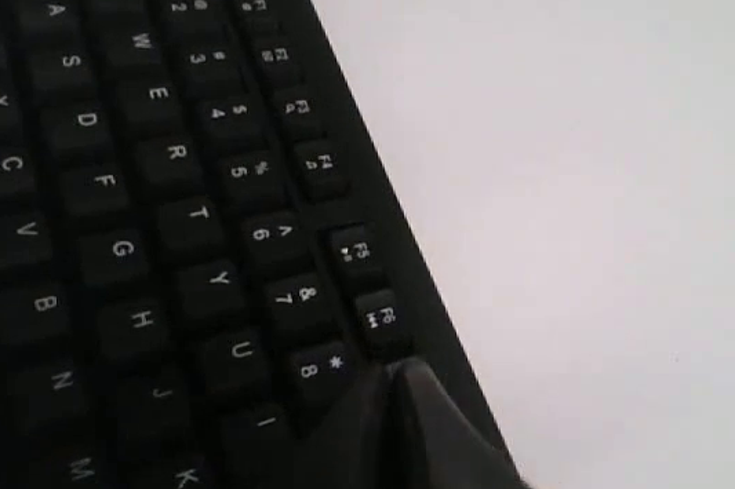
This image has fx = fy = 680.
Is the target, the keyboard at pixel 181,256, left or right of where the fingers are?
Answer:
Left.
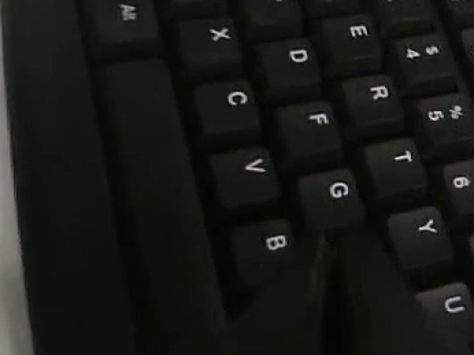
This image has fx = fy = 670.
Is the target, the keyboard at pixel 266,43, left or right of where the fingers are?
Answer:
Left.
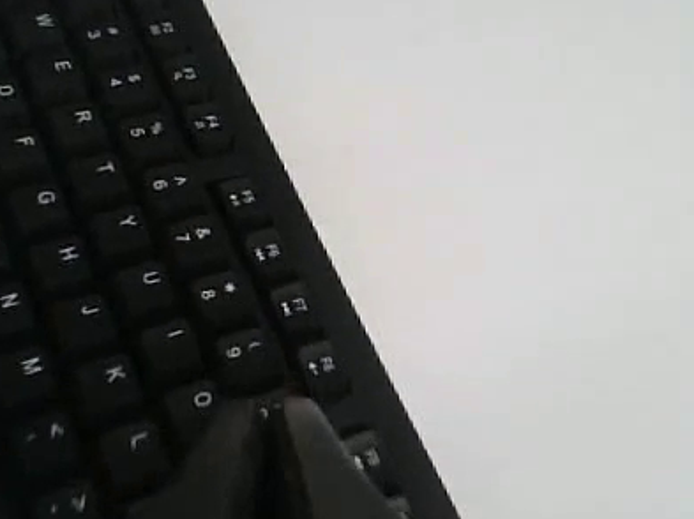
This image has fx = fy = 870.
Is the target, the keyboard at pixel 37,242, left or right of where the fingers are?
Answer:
Left.
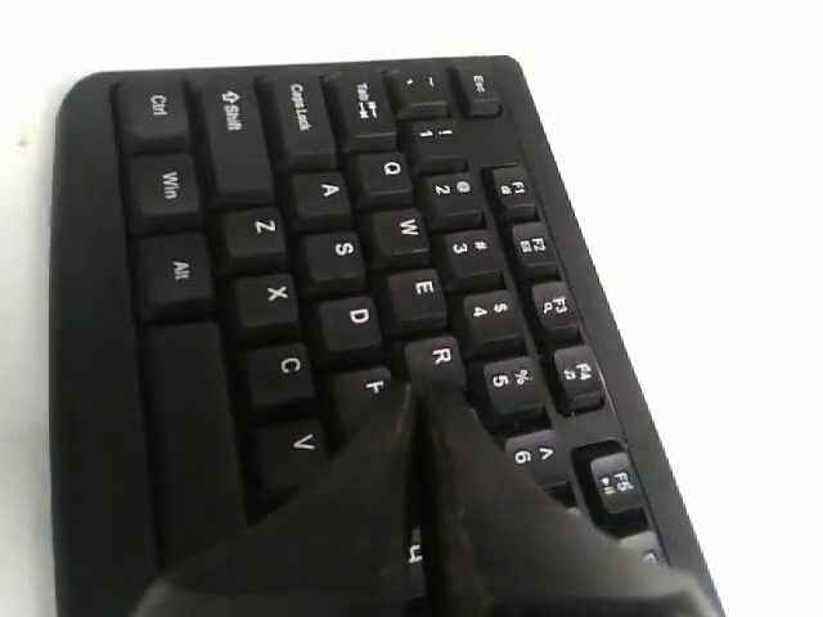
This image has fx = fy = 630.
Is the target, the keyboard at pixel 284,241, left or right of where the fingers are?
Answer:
Left.
